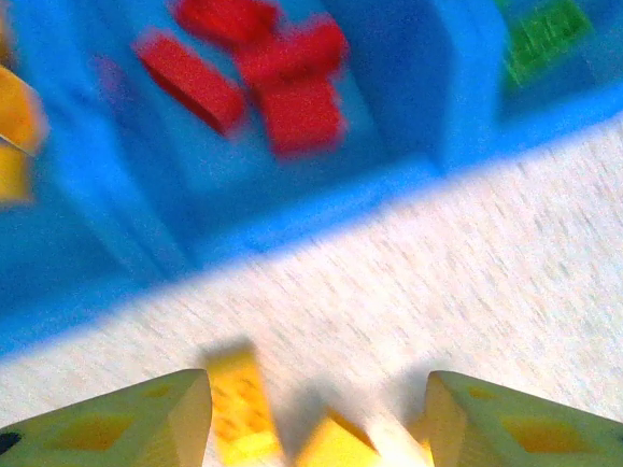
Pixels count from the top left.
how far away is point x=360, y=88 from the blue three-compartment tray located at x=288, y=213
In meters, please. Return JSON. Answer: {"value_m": 0.114}
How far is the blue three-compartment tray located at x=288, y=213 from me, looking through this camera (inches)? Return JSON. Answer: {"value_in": 7.9}
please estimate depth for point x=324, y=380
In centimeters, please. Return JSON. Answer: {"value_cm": 24.3}
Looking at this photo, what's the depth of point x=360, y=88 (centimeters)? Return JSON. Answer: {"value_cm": 26.7}
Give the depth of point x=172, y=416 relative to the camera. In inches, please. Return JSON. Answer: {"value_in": 2.8}
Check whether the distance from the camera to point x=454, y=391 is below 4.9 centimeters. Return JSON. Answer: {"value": false}
